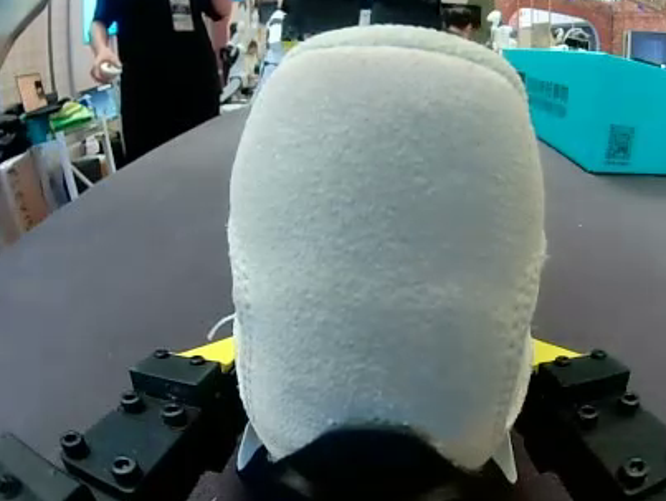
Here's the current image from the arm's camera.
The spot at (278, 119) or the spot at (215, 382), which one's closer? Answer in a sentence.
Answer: Between the spot at (215, 382) and the spot at (278, 119), the one that comes first in depth is the spot at (278, 119).
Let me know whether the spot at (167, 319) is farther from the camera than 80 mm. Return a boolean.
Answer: True
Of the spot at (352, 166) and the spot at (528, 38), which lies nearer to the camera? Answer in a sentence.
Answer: Of the spot at (352, 166) and the spot at (528, 38), the one in front from the camera's view is the spot at (352, 166).
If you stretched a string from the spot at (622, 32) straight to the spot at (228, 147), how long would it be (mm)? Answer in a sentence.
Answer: A string stretched from the spot at (622, 32) to the spot at (228, 147) would measure 7735 mm.
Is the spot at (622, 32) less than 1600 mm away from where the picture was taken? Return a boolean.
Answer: False
